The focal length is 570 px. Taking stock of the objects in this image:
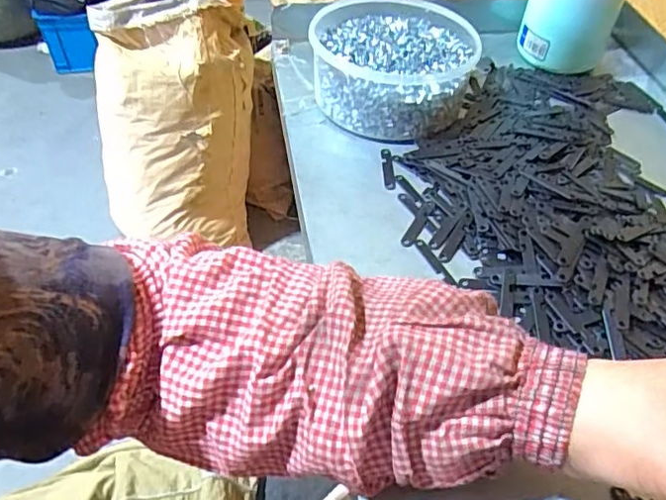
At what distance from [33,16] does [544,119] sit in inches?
74.61

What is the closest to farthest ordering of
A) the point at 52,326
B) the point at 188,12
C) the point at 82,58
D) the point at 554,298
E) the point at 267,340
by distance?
the point at 52,326, the point at 267,340, the point at 554,298, the point at 188,12, the point at 82,58

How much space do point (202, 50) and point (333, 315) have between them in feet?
3.261

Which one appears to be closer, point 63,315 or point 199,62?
point 63,315

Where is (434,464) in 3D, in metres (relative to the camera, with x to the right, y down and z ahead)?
(0.047, 0.099, 0.264)

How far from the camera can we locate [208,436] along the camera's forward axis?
0.979 feet

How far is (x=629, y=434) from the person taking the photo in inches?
9.16

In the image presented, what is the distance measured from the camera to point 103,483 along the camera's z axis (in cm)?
53.6

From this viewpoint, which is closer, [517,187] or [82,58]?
[517,187]

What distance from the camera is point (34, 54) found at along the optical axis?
79.02 inches

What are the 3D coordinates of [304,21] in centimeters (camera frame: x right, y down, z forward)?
(-2.9, -23.9, 59.9)

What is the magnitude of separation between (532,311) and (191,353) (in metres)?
0.221

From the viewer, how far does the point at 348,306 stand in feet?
0.914

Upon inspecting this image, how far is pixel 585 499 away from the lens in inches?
11.82

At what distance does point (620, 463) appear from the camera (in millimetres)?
233

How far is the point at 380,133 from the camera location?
49.8 cm

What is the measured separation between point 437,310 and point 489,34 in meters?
0.478

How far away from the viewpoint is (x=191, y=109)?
3.871ft

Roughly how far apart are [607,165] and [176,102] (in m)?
0.896

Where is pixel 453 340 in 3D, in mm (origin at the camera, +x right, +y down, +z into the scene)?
(55, 41, 260)

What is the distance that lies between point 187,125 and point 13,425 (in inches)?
39.86

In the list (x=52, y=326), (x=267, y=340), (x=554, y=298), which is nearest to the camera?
(x=52, y=326)

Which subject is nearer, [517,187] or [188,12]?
[517,187]
